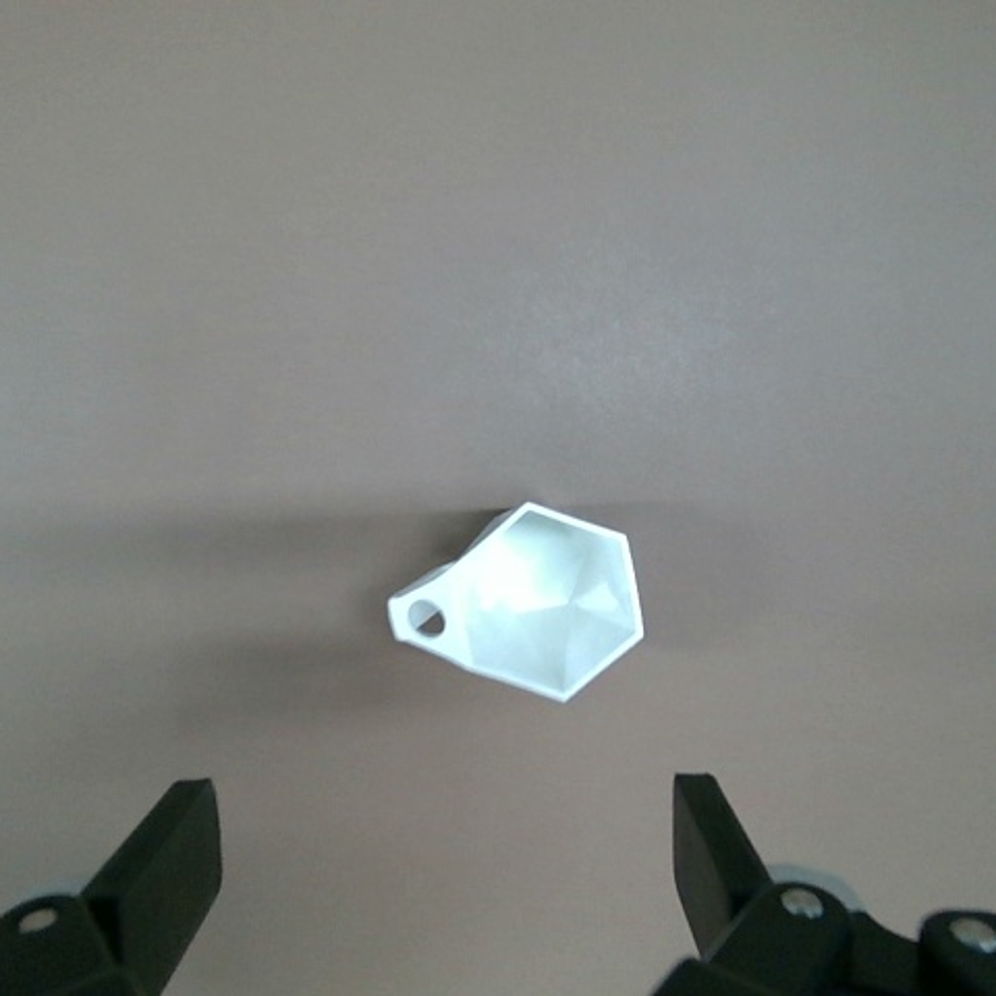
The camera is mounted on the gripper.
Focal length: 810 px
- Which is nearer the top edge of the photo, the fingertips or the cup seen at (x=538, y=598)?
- The cup seen at (x=538, y=598) is closer to the top edge than the fingertips.
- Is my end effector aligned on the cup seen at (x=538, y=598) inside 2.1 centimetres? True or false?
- false
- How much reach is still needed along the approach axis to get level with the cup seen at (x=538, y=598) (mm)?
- 251 millimetres along the approach axis.
